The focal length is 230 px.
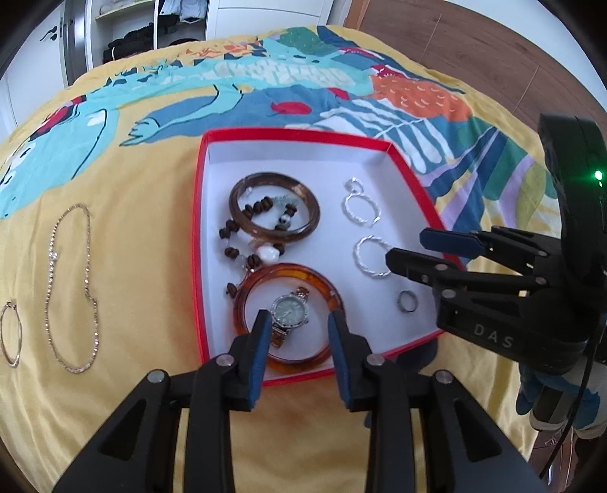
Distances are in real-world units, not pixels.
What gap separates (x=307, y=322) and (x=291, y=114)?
28.4cm

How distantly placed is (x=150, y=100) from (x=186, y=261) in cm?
34.2

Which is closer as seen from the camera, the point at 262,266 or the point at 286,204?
the point at 262,266

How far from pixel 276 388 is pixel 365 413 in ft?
0.205

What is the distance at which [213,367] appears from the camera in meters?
0.071

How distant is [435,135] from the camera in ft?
1.126

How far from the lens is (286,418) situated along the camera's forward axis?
11.8 centimetres

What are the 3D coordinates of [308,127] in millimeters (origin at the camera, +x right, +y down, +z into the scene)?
(10, -160, 258)

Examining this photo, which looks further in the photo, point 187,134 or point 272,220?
point 187,134

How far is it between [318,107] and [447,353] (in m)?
0.368

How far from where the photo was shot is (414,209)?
0.700 feet

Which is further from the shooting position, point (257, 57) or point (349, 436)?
point (257, 57)

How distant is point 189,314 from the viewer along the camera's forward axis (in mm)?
139

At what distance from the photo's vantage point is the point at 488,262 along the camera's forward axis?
21.4 centimetres

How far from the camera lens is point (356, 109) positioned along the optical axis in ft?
1.118

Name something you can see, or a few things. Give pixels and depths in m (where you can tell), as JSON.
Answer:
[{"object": "gold chain", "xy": [70, 288]}, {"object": "red box", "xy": [198, 228], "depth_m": 0.140}, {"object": "watch", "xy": [290, 311], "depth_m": 0.149}]

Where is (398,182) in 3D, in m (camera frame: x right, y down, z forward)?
(0.107, -0.079, 0.229)

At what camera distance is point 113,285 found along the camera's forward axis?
0.441 ft
